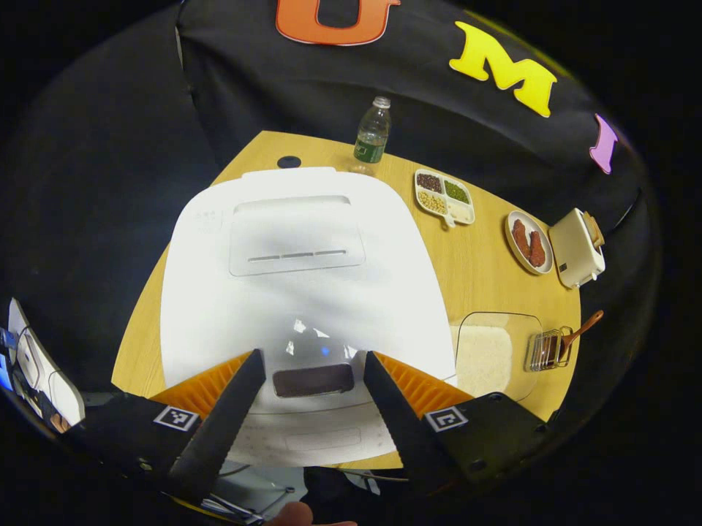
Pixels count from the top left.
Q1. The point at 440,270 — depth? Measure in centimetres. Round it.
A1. Roughly 39 cm.

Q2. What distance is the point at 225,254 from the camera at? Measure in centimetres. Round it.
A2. Roughly 16 cm from the viewpoint.

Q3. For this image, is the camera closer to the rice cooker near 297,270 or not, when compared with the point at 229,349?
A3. no

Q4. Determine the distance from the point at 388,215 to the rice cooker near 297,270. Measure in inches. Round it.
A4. About 4 in.

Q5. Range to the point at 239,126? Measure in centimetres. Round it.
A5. Estimated at 55 cm.

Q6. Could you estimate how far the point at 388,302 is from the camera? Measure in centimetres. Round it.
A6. It's roughly 17 cm from the lens.

